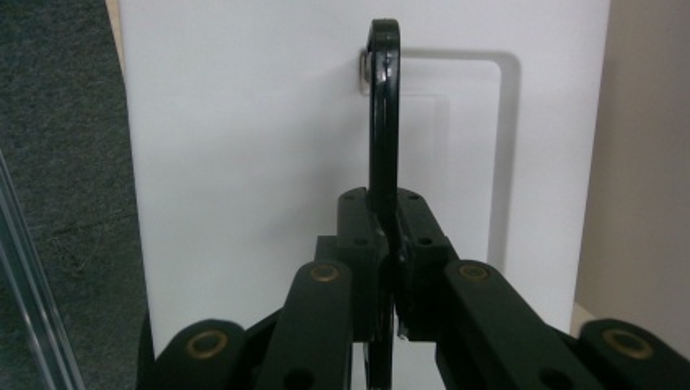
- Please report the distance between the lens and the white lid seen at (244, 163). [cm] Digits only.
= 18.5
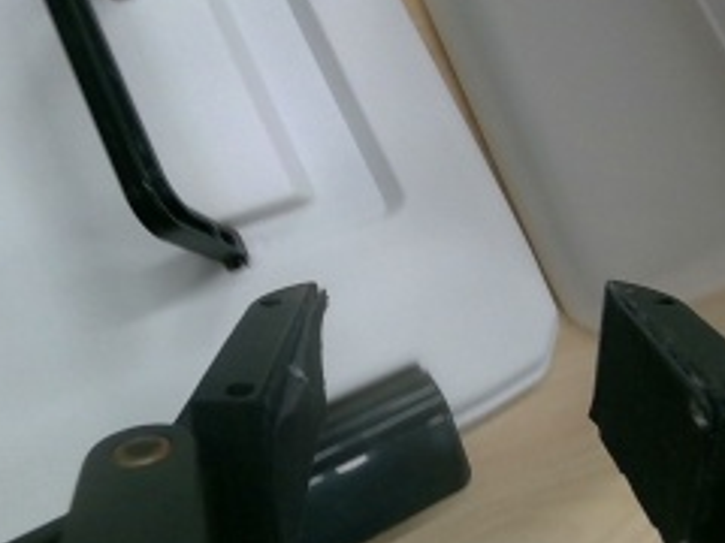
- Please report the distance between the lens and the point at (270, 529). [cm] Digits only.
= 7.4
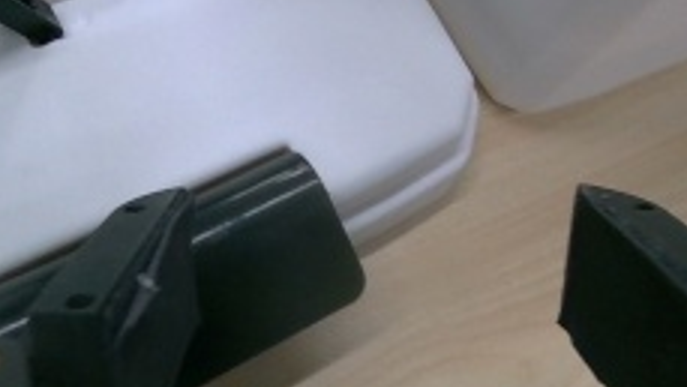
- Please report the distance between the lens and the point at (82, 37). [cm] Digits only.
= 15.1
